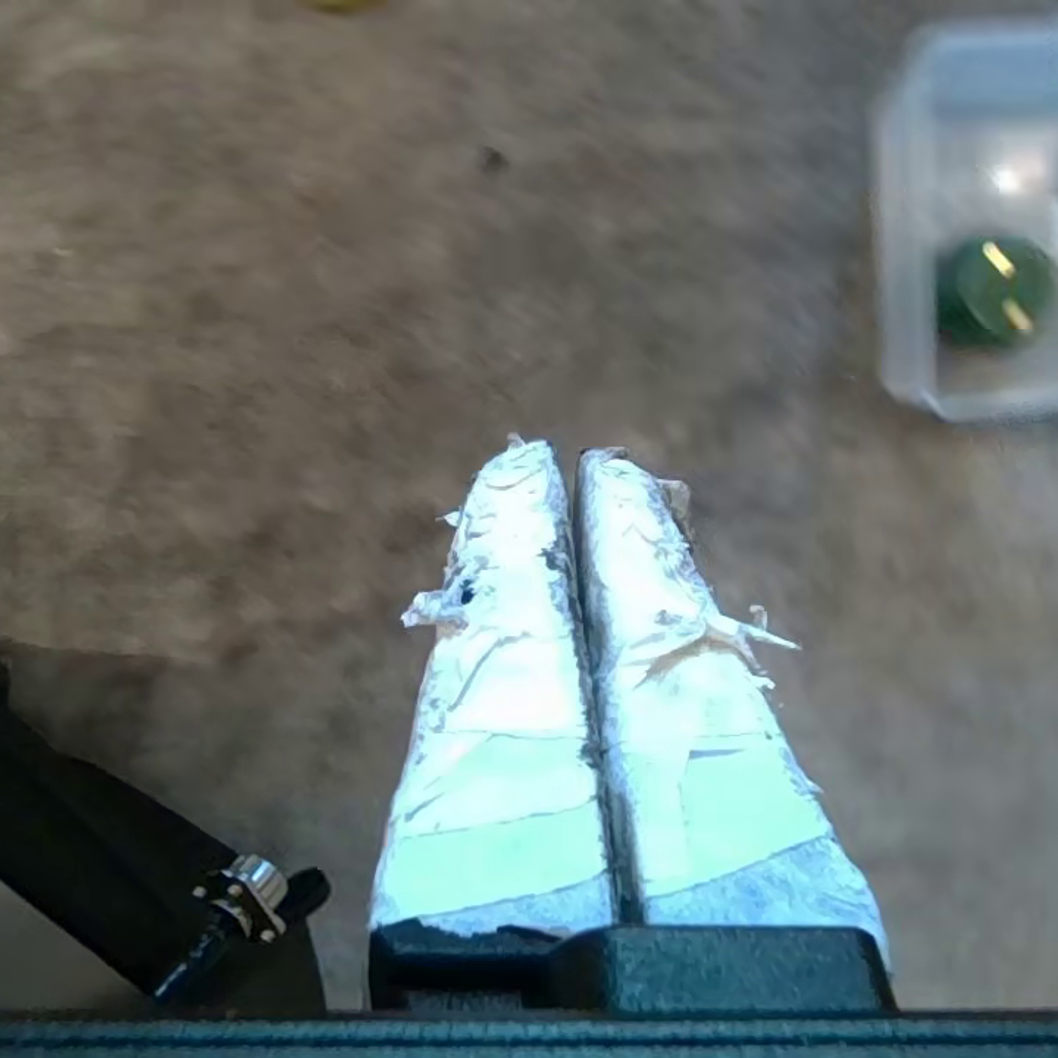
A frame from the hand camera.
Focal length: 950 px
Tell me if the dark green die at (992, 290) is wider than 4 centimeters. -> yes
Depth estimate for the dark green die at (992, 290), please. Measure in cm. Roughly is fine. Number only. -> 48
